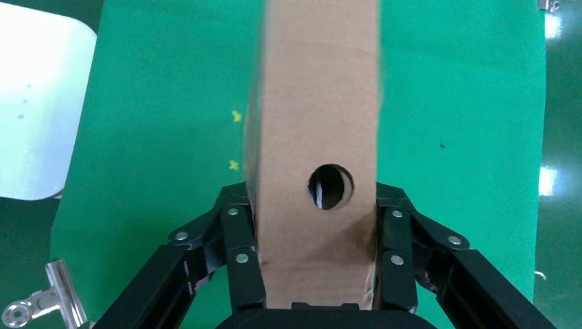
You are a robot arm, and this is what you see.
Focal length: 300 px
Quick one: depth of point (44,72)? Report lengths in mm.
about 322 millimeters

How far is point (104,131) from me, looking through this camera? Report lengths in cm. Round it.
about 32 centimeters

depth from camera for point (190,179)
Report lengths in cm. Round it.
about 32 centimeters

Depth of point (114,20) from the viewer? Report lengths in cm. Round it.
about 33 centimeters

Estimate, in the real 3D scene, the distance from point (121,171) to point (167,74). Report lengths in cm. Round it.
about 12 centimeters

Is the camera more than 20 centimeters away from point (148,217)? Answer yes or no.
yes

